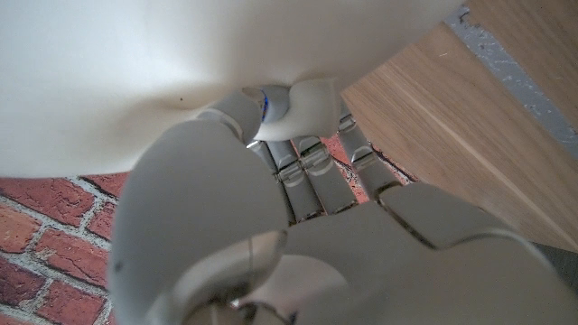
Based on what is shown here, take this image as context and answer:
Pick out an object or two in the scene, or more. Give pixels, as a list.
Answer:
- foam (118, 82)

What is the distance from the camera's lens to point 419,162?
1.407 ft

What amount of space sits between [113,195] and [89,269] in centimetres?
11.8

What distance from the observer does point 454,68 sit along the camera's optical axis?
8.58 inches

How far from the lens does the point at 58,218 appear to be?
323mm

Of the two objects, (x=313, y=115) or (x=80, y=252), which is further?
(x=80, y=252)

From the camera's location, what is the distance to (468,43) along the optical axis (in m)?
0.192

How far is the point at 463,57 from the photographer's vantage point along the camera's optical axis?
0.669 feet

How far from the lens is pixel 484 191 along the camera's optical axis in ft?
1.296

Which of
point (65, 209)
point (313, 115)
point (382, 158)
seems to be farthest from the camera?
point (382, 158)

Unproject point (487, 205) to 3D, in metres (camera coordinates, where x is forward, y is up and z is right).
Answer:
(0.435, -0.074, 0.439)

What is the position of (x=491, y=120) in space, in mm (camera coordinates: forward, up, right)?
(249, 54, 257)

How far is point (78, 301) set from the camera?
333mm

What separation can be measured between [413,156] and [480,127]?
157mm

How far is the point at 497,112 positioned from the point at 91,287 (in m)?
0.633

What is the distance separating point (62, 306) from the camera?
0.328 m

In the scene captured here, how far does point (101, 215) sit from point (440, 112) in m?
0.550

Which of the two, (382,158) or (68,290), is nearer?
(68,290)
